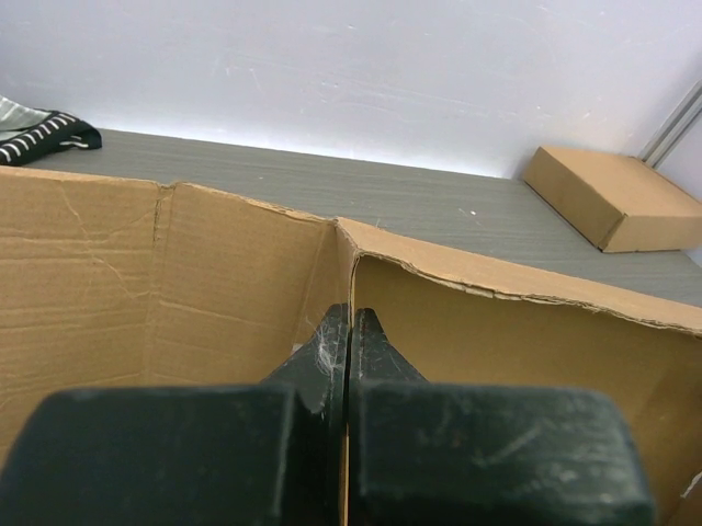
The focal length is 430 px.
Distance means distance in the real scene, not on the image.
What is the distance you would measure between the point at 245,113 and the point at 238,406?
1.831 feet

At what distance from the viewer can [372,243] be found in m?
0.138

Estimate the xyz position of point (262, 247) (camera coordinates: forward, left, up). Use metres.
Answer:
(0.175, 0.036, 0.007)

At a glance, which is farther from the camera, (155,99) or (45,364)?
(155,99)

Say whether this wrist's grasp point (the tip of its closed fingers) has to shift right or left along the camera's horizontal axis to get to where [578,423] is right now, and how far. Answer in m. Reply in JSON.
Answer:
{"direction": "right", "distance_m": 0.020}

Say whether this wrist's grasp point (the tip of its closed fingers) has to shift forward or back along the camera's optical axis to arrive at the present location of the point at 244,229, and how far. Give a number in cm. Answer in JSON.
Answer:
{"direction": "forward", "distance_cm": 2.2}

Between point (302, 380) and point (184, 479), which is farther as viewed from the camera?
point (302, 380)

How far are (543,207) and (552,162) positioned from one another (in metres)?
0.071

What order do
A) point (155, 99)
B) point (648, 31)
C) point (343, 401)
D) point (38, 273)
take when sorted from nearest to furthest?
point (343, 401)
point (38, 273)
point (155, 99)
point (648, 31)

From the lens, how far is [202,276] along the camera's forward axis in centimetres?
17.9

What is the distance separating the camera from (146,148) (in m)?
0.472

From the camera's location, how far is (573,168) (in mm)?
644

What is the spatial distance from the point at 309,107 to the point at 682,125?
0.657 metres

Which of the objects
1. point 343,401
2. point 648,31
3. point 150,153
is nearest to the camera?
point 343,401

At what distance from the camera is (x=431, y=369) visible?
0.195 metres

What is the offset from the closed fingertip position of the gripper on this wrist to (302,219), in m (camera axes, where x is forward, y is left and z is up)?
(0.022, 0.017, 0.035)

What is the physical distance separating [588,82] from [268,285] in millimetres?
679

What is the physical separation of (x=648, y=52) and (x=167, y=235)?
77.3 centimetres

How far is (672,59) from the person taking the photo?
2.187 ft

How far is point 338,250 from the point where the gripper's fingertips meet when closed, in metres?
0.026

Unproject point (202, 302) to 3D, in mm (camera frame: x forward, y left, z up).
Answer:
(184, 64, -16)

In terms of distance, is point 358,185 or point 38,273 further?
point 358,185

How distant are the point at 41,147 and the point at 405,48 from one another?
16.52 inches

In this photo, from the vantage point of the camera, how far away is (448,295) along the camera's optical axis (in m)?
0.181

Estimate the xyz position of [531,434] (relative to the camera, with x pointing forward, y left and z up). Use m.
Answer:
(0.033, -0.014, -0.013)

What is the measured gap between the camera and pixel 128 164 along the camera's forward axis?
0.441m

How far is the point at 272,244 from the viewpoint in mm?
175
